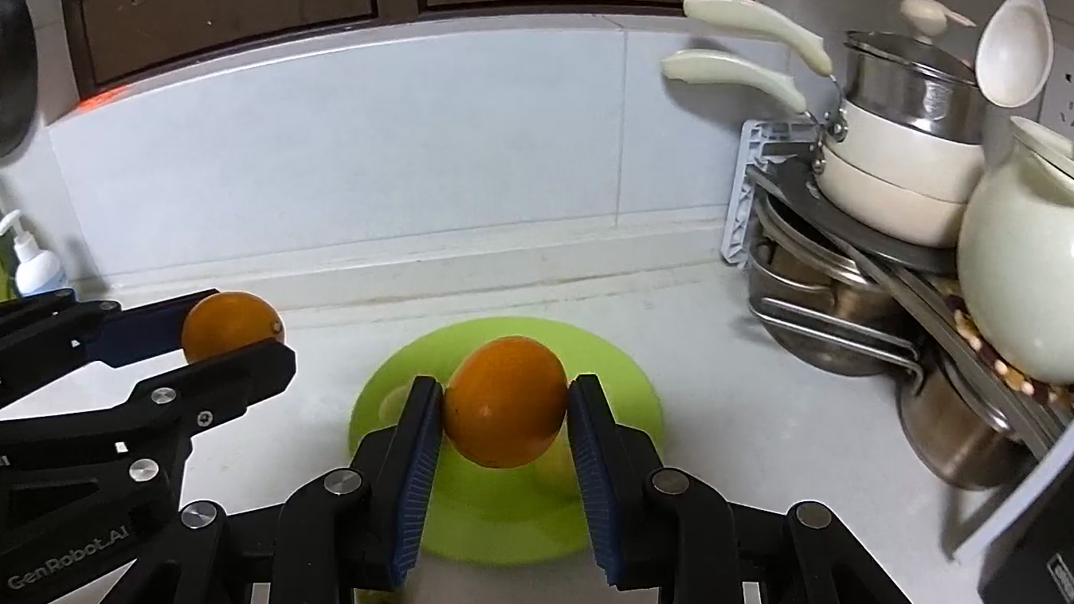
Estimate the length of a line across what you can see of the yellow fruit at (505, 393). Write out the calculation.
Real span ≈ 3.3 cm
Opposite edges: (505, 337), (505, 467)
Span in the image = 467 - 337 = 130 px
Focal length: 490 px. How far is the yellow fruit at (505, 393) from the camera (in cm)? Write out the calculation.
Depth = focal length · real span / span in the image = 490 · 3.3 / 130 = 12.4 cm
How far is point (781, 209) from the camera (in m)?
0.381
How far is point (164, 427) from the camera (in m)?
0.092
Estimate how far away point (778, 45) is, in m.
0.414
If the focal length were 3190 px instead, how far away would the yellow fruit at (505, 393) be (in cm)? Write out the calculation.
Depth = focal length · real span / span in the image = 3190 · 3.3 / 130 = 81.0 cm
